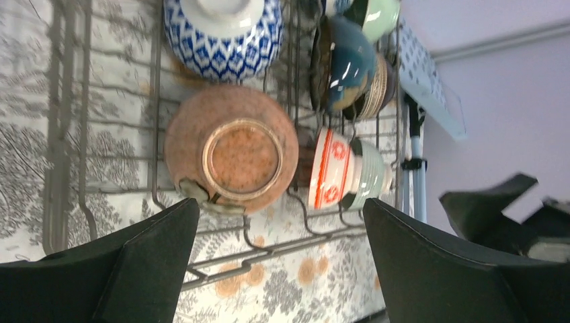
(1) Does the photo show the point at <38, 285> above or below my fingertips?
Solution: below
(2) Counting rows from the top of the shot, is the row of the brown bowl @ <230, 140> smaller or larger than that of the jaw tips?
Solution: smaller
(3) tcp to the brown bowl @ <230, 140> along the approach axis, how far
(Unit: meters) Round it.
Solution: 0.08m
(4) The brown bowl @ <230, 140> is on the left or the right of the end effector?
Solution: left
